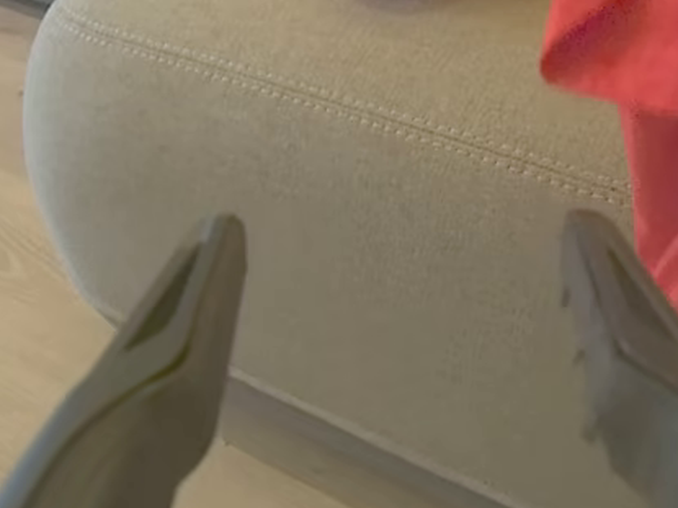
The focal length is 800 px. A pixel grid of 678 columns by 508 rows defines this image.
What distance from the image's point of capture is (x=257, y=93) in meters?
0.440

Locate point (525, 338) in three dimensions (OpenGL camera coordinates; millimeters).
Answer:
(94, -43, -408)

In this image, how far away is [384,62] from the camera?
1.372 feet

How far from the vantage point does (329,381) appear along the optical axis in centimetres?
52.2

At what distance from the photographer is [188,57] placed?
0.460m

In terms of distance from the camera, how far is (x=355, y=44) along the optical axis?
16.85 inches

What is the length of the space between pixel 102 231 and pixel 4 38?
77.2 cm

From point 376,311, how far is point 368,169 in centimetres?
8.6

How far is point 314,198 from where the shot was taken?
441 mm

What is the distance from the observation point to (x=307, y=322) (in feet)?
1.630

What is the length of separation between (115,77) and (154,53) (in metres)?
0.032

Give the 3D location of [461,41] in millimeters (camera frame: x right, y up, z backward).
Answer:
(64, 113, -413)

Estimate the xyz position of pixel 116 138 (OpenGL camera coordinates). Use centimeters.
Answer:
(-13.5, 7.2, -50.0)

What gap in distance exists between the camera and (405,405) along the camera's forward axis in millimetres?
493

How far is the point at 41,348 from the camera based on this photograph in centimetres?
76.6
